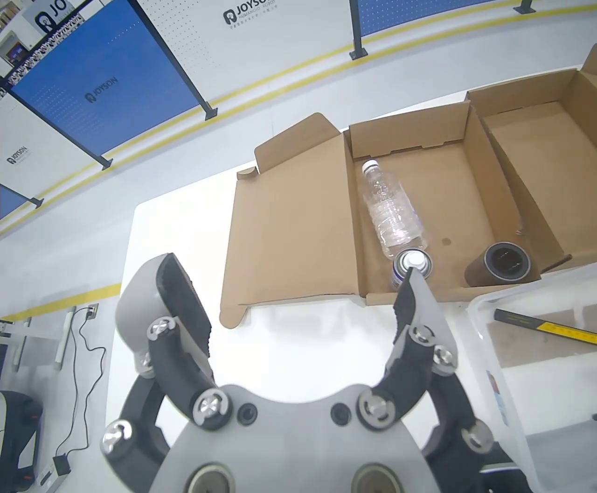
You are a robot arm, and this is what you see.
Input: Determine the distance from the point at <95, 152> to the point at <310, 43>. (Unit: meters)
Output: 2.625
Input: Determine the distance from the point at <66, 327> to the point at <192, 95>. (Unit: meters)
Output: 2.284
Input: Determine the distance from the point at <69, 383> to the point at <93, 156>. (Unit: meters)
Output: 2.485
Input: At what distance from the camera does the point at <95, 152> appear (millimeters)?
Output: 2472
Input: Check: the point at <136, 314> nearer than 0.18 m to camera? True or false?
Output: True.
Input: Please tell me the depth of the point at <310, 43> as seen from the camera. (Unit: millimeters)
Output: 1830
